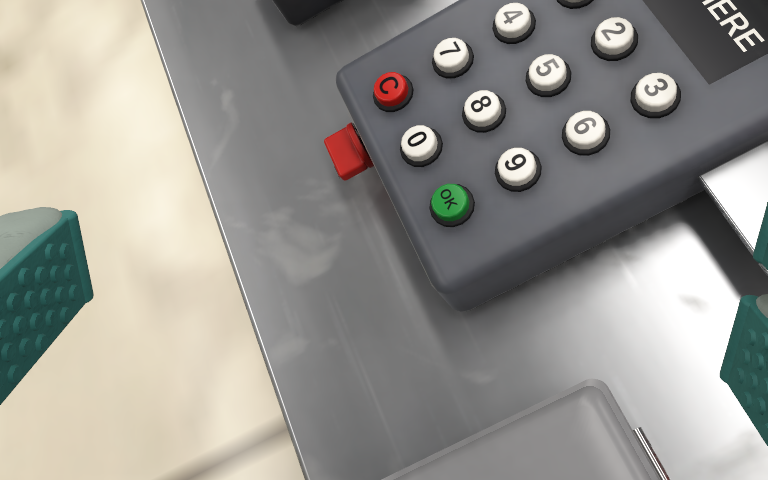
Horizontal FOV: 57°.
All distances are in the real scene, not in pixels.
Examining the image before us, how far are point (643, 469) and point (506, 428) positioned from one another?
0.074 m

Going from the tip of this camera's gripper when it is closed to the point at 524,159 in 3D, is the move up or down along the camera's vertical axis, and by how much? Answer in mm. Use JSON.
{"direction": "up", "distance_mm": 55}

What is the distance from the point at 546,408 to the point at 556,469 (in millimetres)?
33

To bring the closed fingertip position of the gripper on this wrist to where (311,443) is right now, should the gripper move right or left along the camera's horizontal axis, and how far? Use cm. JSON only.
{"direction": "left", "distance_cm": 5.7}

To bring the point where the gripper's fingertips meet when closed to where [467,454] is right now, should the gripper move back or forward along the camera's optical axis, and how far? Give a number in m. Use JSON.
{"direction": "forward", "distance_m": 0.268}

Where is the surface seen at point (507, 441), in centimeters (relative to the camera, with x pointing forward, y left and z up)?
(39.3, -6.8, -11.2)

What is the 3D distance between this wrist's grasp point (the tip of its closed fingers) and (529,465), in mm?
291

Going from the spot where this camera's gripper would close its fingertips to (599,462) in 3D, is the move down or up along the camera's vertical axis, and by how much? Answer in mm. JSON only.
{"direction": "down", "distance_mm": 114}

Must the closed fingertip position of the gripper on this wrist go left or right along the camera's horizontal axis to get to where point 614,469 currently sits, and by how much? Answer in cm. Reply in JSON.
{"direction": "right", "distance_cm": 11.6}

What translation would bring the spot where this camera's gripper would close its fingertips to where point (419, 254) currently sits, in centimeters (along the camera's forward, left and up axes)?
(33.5, -1.8, -0.5)

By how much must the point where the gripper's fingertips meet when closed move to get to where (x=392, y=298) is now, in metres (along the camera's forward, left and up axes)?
(0.401, -0.001, -0.039)

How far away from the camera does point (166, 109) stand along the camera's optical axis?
181.8 cm

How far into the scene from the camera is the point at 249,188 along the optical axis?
603 millimetres

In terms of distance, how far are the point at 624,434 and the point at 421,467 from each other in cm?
11.3

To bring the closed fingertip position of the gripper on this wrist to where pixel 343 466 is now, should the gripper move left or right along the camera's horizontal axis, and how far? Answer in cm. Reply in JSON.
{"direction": "left", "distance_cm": 3.3}

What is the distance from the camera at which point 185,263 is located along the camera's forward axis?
1643 mm

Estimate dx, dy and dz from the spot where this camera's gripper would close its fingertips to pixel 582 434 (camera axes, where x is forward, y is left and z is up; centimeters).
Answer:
(25.2, -10.2, -10.1)

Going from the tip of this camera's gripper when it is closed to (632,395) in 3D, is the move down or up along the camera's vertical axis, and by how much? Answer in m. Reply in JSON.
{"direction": "down", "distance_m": 0.096}

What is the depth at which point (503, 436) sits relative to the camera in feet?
1.299

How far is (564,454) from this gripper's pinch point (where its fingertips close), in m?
0.290
